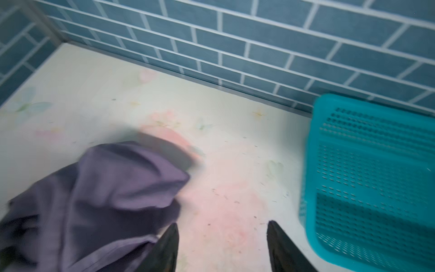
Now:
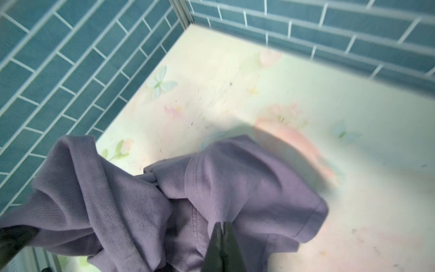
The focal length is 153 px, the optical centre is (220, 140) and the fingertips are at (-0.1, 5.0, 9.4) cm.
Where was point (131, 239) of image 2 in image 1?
out of view
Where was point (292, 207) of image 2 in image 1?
[164, 183]
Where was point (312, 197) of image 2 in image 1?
[178, 173]
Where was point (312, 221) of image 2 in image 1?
[173, 187]
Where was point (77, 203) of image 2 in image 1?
out of view
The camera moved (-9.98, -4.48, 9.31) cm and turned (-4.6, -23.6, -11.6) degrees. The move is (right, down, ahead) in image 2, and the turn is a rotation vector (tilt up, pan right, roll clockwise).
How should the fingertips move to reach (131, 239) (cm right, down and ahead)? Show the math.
Match in image 1: out of view, so can't triangulate
Depth by eye ≈ 15.4 cm
Right of the camera ≈ -9.0 cm
Down from the camera ≈ 9.3 cm
From the fingertips = (right, down, depth) − fingertips = (-9.0, 9.3, 15.4) − (-0.1, 5.0, 9.4) = (-8.9, 4.3, 6.0) cm
Between the fingers? no
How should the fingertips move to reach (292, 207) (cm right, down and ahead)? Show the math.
Match in image 1: (164, 183)
Lens distortion: small
With the camera's turn undone = (164, 183) rotated by (4.6, 23.6, 11.6) degrees = (224, 163)
Disparity in x = 224 − 292 = -68 px
Pixels from centre = 224 − 220 = 4 px
Depth = (focal length × move right − pixels from centre × move ahead) / disparity = (153 × (-9.98) − 4 × 9.31) / (-68) = (-1526.94 − 37.24) / (-68) = -1564.18 / (-68) = 23.0 cm
Right of the camera ≈ 10.9 cm
Down from the camera ≈ 9.4 cm
From the fingertips = (right, down, depth) − fingertips = (10.9, 9.4, 23.0) − (-0.1, 5.0, 9.4) = (11.0, 4.4, 13.6) cm
Between the fingers? no
